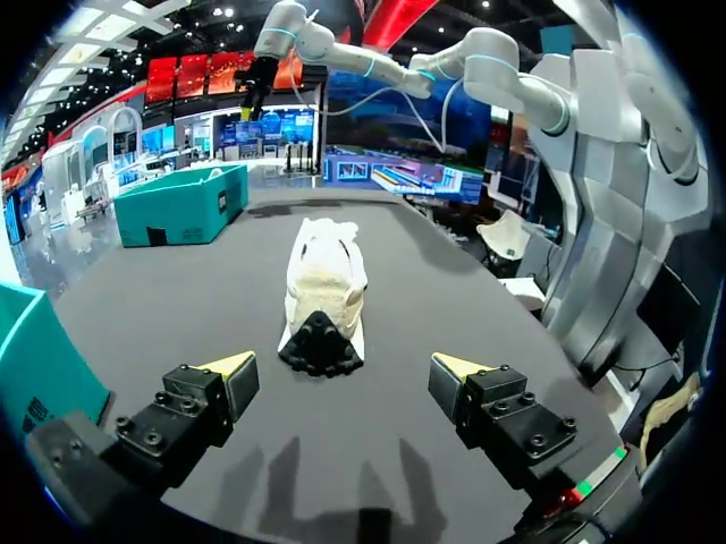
Depth estimate for the spot at pixel (463, 302), please. Answer in mm. Just the number.
364
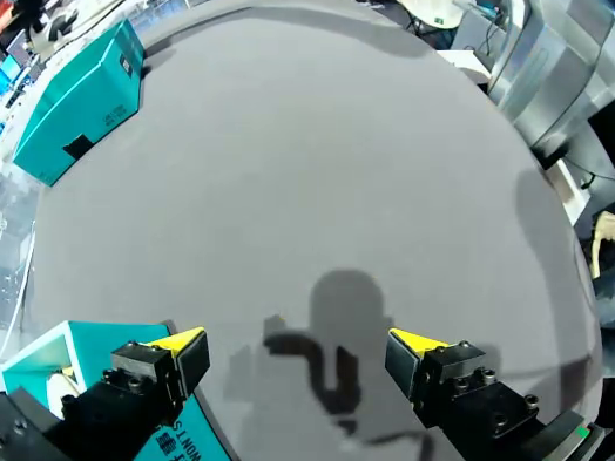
Depth estimate for the spot at pixel (291, 357), please. Answer in mm. Just the number.
222
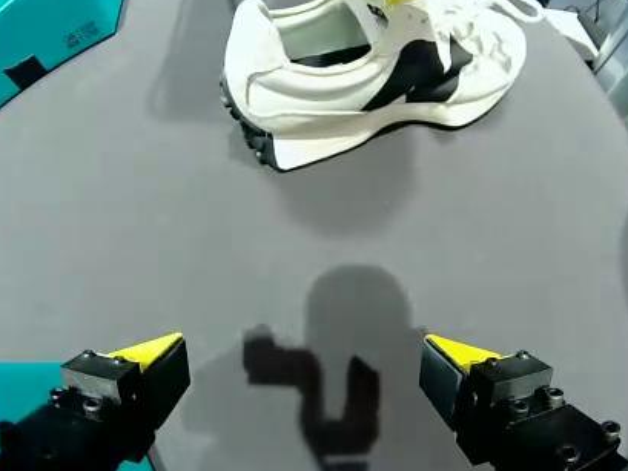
Depth estimate for the spot at pixel (423, 315), please. Answer in mm. Just the number.
219
